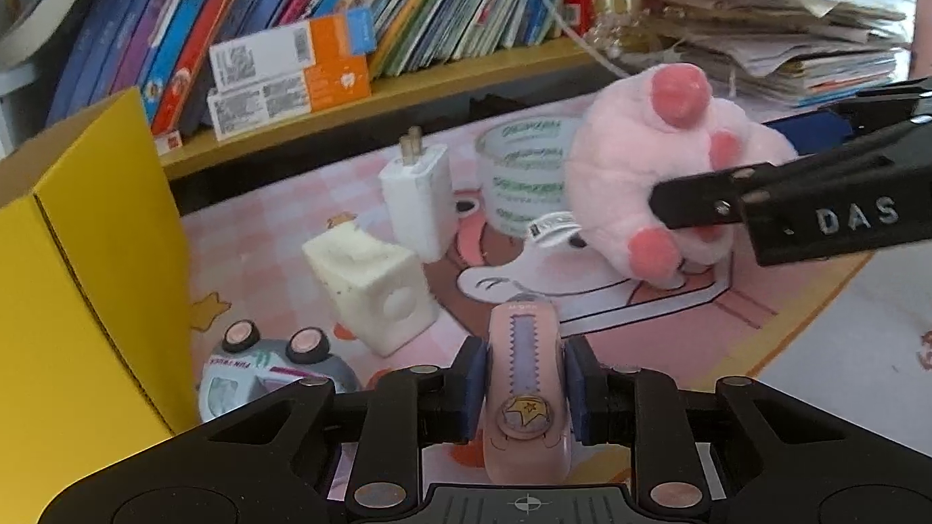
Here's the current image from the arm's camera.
What depth does the camera see the charger at?
9.6 in
Need the charger's length.
2.8 in
